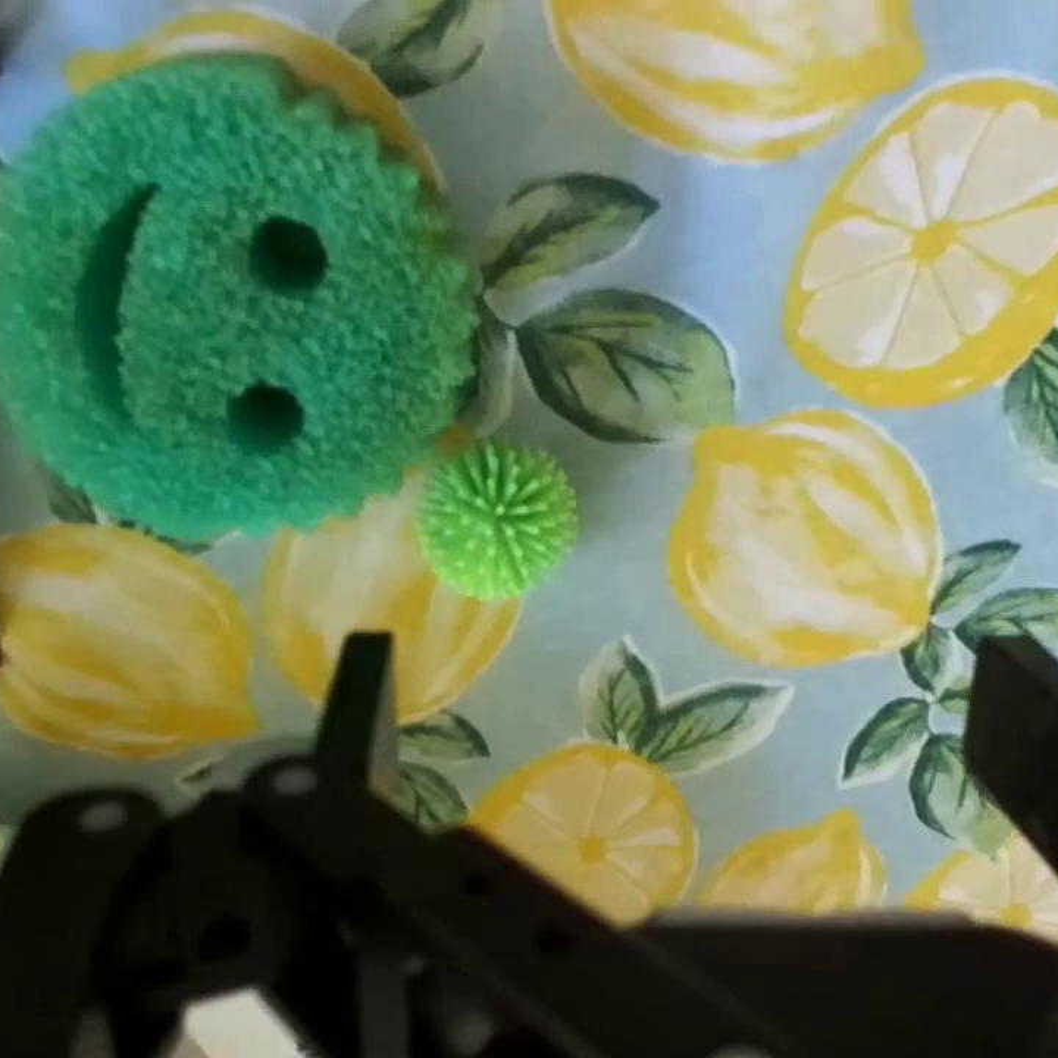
Prompt: If the green smiley sponge were pushed directly toward the centre of the photo, which way would it move in the image, right or left? Format: JSON
Response: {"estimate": "right"}

Prompt: If the image centre were the origin and the x-axis pointed right, would the green smiley sponge's x value be negative or positive? Format: JSON
Response: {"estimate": "negative"}

